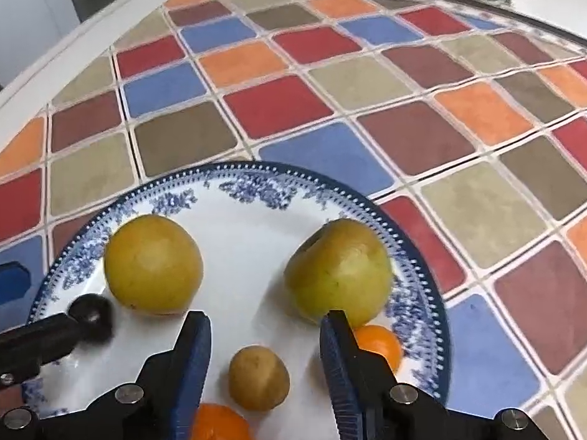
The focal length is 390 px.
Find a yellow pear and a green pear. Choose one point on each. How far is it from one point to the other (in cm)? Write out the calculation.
Yellow pear: pixel (152, 264), depth ≈ 16.3 cm
Green pear: pixel (336, 270), depth ≈ 15.1 cm
Offset in the image plane ≈ 7.8 cm
Depth offset = 16.3 − 15.1 = 1.2 cm
Straight-line distance = √(offset in the image plane² + depth offset²) = √(7.8² + 1.2²) = 7.9 cm
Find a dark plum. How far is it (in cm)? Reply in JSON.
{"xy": [91, 315], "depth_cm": 16.8}
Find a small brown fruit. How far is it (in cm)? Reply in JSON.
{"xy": [259, 376], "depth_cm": 14.3}
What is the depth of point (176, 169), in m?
0.256
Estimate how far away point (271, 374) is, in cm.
14.5
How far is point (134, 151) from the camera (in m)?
0.272
